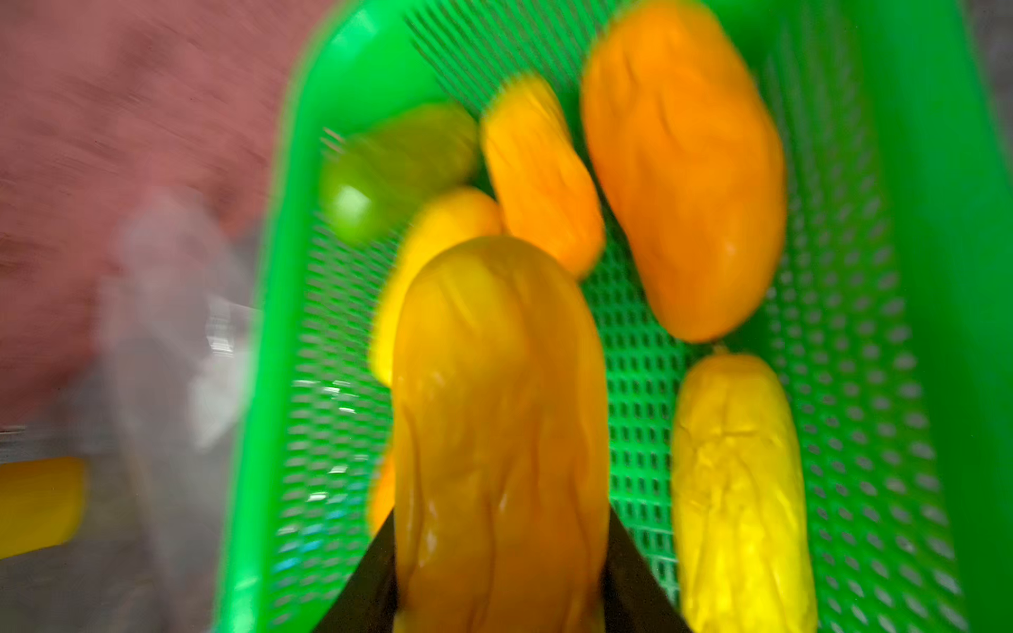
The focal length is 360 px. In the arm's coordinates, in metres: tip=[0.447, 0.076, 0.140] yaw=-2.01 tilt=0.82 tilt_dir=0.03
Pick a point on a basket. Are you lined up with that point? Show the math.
Basket: at (264, 384)
Where the gripper would land if it went straight down: (502, 512)
Offset right in the picture: about -0.141 m
Offset up in the picture: about 0.034 m
Picture right, in the arm's axes = (cos(yaw), sin(yaw)) = (cos(-2.01), sin(-2.01)) = (-0.425, -0.905)
Picture up, in the arm's axes = (-sin(yaw), cos(yaw)) = (0.905, -0.425)
Move = offset right * picture right + offset up * picture up = -0.141 * (-0.425, -0.905) + 0.034 * (0.905, -0.425) = (0.091, 0.113) m
Goal = tip + move = (0.447, 0.076) + (0.091, 0.113) = (0.538, 0.189) m
Distance to move = sqrt(0.091^2 + 0.113^2) = 0.145 m
Lined up (within 0.02 m)? 0.145 >= 0.02, so no
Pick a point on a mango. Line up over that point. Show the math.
Mango: at (499, 428)
Where the gripper would land if it went straight down: (502, 512)
Offset right in the picture: about 0.013 m
Offset up in the picture: about 0.023 m
Picture right, in the arm's axes = (cos(yaw), sin(yaw)) = (cos(-2.01), sin(-2.01)) = (-0.425, -0.905)
Picture up, in the arm's axes = (-sin(yaw), cos(yaw)) = (0.905, -0.425)
Move = offset right * picture right + offset up * picture up = 0.013 * (-0.425, -0.905) + 0.023 * (0.905, -0.425) = (0.015, -0.022) m
Goal = tip + move = (0.447, 0.076) + (0.015, -0.022) = (0.462, 0.054) m
Distance to move = sqrt(0.015^2 + (-0.022)^2) = 0.027 m
Lined up to begin with (within 0.02 m)? 0.027 >= 0.02, so no
